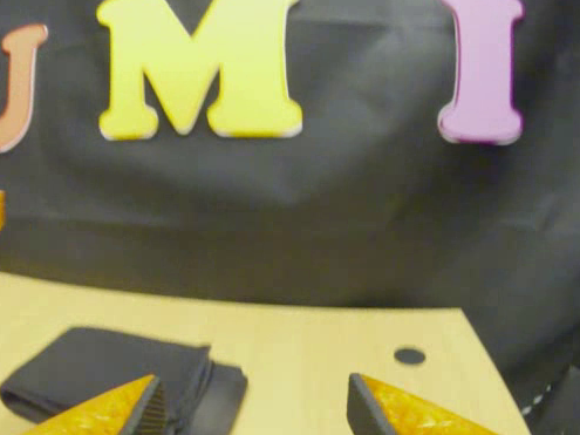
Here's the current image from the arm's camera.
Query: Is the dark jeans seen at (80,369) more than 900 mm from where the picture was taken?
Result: no
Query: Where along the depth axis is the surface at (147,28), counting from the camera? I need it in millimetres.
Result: The camera is 556 mm from the surface at (147,28).
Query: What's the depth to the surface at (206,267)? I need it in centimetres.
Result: Depth: 70 cm.
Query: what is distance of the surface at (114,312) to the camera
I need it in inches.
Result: 26 in.
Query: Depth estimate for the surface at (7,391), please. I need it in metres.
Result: I'd estimate 0.36 m.
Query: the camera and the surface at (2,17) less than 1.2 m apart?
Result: yes
